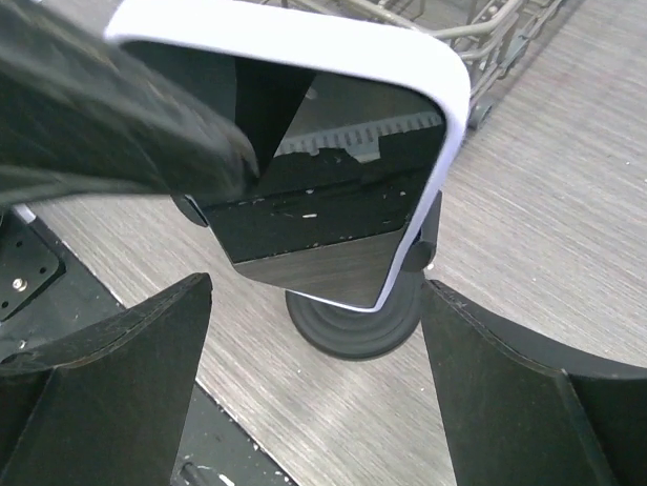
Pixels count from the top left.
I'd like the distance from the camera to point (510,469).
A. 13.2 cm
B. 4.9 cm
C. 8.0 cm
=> C
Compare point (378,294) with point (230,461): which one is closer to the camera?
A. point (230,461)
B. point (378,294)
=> B
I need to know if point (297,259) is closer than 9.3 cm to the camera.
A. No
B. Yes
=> A
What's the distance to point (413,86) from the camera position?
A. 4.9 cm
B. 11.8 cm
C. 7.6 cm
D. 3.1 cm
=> C
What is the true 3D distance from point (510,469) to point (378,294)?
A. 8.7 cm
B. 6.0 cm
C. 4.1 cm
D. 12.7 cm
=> D
